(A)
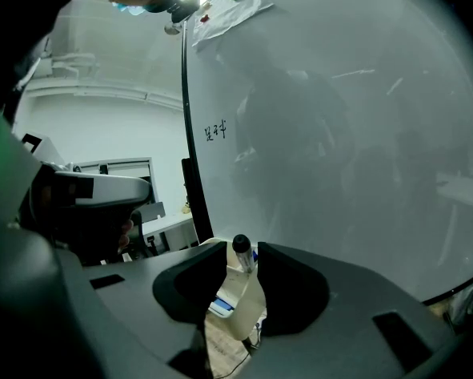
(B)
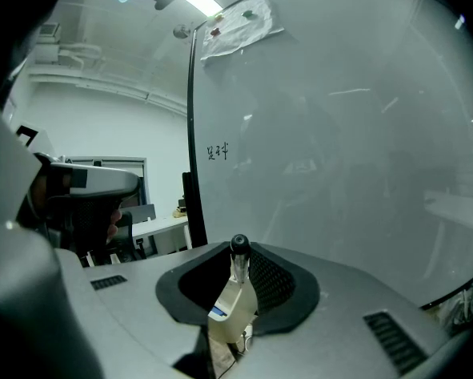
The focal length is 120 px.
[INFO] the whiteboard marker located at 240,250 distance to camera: 97 mm
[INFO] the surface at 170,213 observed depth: 2083 mm
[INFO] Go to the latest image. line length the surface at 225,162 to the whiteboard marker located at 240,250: 143 mm
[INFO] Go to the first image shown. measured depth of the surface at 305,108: 105 mm
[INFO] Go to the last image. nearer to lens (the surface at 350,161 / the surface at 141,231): The surface at 350,161
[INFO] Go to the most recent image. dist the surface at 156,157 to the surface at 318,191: 2505 mm
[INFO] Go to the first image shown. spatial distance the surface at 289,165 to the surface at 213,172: 122 mm
